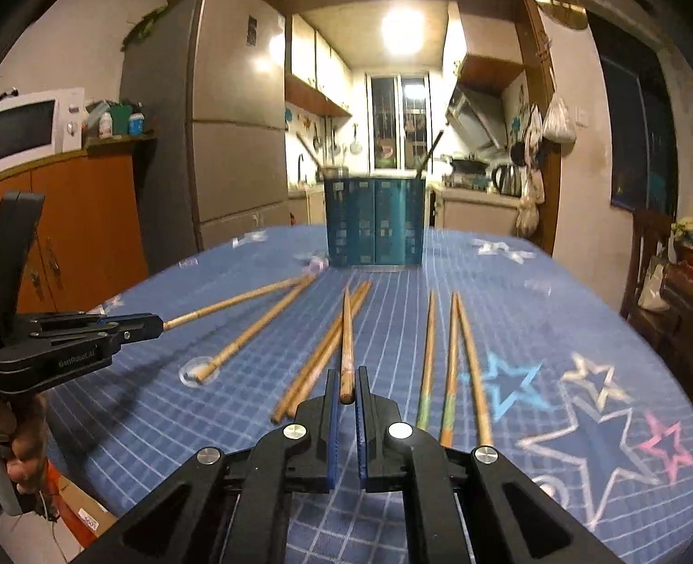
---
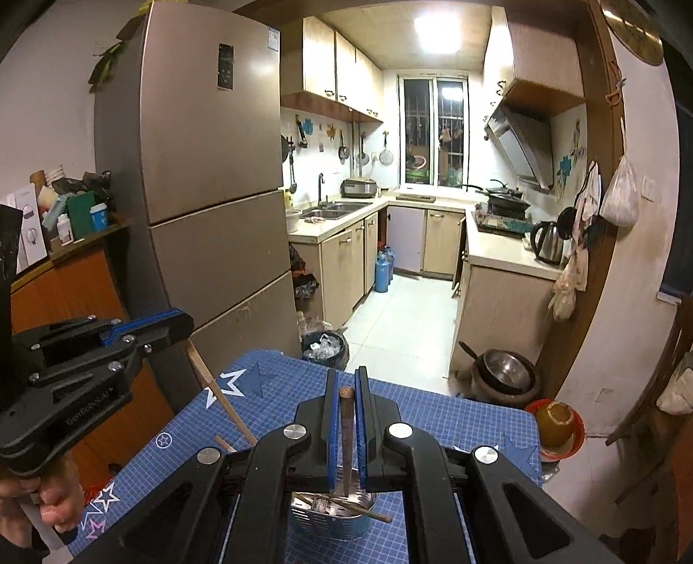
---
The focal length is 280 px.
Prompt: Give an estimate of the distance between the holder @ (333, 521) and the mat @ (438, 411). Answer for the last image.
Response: approximately 35.6 centimetres

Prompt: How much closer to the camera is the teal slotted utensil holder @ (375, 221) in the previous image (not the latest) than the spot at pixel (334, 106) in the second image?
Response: 149.7 centimetres

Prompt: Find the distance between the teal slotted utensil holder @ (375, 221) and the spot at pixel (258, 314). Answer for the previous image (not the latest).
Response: approximately 20.6 centimetres

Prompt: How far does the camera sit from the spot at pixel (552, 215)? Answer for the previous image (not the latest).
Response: approximately 106.9 centimetres

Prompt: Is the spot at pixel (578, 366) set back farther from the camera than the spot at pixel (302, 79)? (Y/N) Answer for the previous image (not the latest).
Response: N

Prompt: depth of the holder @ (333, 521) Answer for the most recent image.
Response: approximately 24.9 centimetres

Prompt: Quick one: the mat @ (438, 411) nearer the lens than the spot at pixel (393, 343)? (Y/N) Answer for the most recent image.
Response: Y

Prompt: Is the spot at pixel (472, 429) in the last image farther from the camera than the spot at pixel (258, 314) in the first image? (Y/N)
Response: Y

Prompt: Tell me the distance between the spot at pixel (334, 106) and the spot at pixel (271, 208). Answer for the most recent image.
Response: approximately 142.2 centimetres

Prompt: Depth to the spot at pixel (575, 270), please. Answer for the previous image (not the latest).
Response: approximately 110.1 centimetres

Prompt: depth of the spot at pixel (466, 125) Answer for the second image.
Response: approximately 255.5 centimetres

